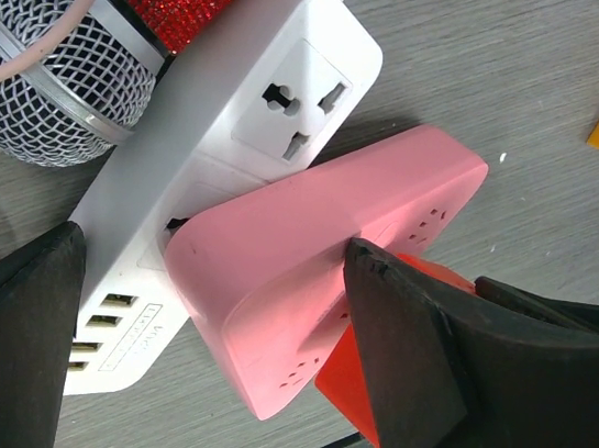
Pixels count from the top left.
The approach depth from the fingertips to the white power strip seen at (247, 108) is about 2 centimetres.
